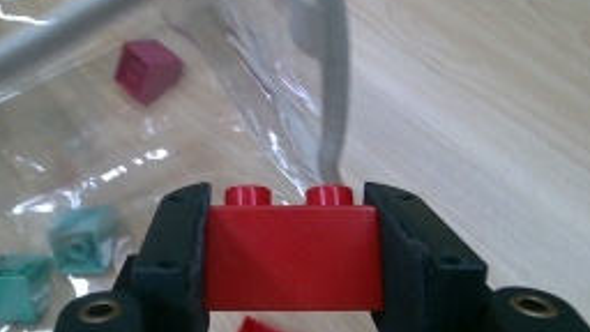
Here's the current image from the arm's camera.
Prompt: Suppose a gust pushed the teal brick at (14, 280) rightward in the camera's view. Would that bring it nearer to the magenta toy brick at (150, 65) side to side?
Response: Yes

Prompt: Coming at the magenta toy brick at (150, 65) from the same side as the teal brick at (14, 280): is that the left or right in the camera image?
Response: Left

